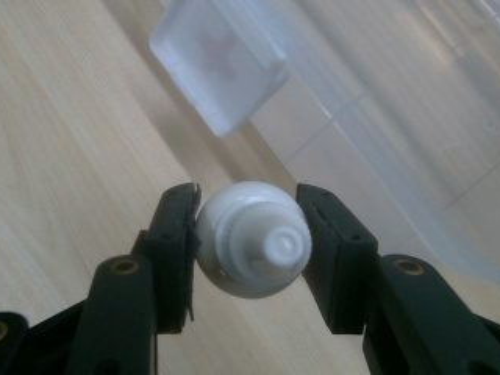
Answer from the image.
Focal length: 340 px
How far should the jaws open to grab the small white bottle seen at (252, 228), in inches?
1.0in
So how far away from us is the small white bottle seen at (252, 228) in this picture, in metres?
0.075m
